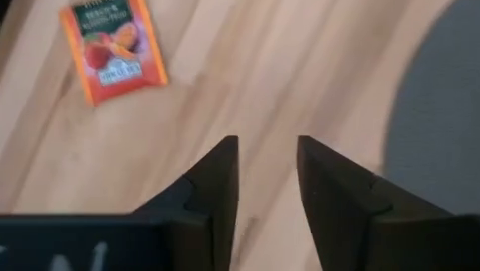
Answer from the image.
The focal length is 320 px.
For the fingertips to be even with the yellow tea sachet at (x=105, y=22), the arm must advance 14.9 cm.
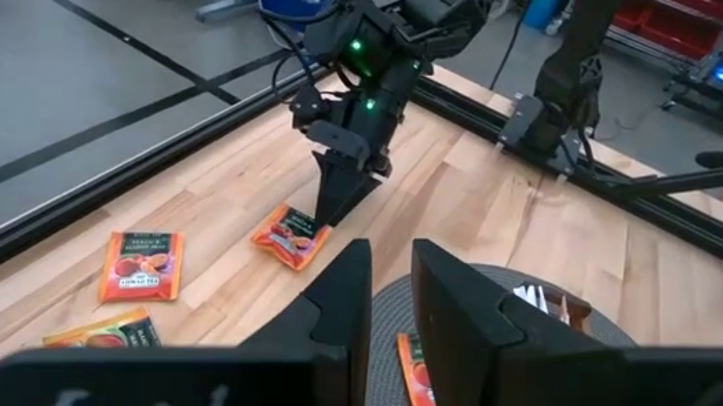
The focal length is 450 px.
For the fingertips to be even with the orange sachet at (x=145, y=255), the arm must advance 27.3 cm.
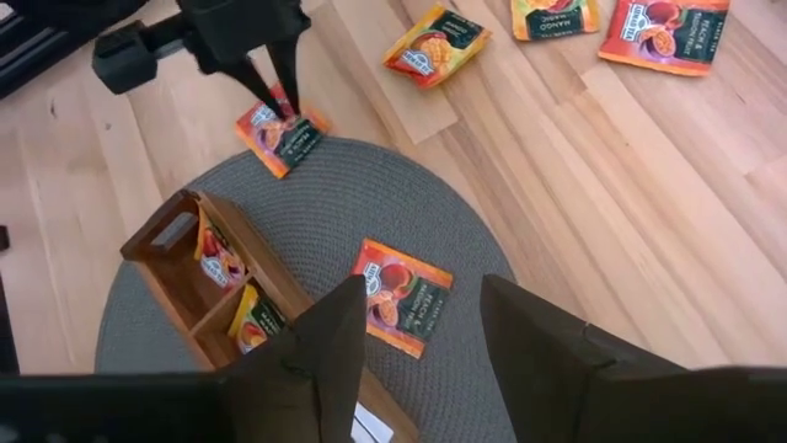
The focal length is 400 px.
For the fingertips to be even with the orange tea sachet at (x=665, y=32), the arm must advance 23.4 cm.
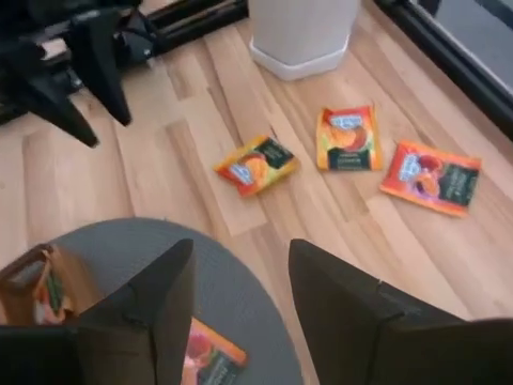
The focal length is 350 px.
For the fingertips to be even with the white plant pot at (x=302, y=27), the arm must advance 30.6 cm.
